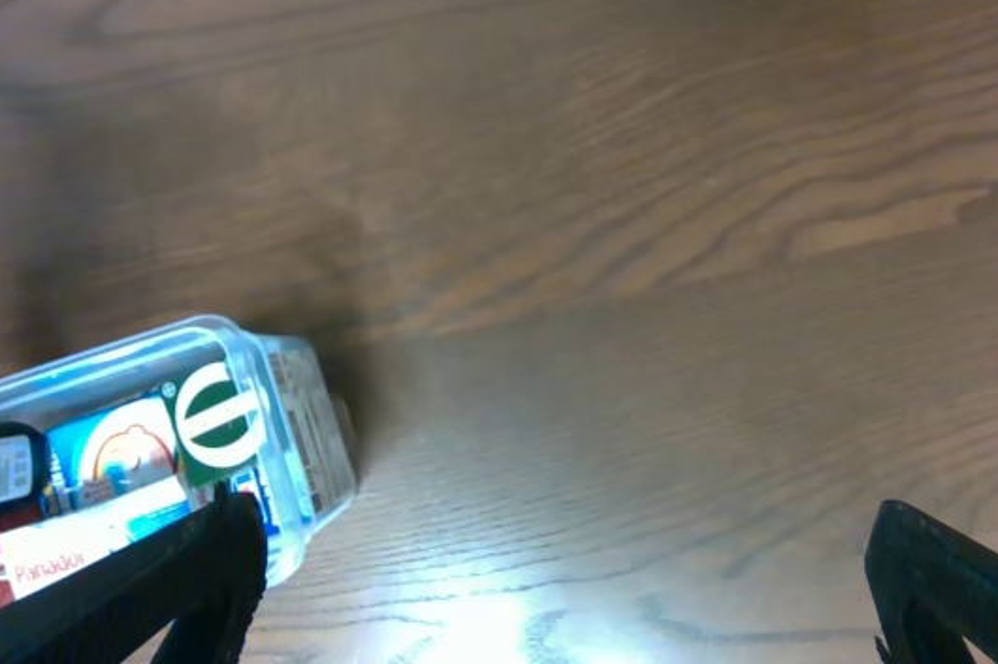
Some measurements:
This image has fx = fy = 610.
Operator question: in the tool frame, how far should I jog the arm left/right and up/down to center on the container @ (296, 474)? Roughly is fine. Left by 136 mm; down by 125 mm.
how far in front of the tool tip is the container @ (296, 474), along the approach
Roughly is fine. 173 mm.
